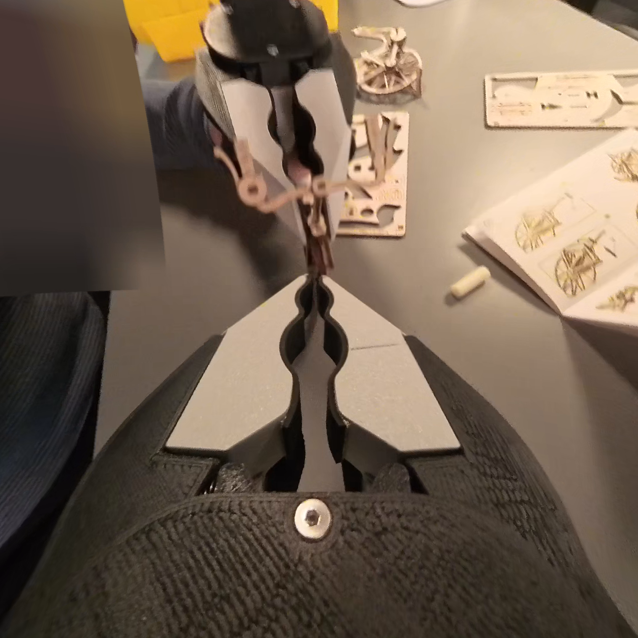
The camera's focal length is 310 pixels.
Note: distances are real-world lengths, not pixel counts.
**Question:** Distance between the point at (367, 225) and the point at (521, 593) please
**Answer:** 0.243 meters

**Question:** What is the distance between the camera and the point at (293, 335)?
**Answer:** 0.102 meters

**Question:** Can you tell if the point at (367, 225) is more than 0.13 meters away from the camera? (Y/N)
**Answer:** Y

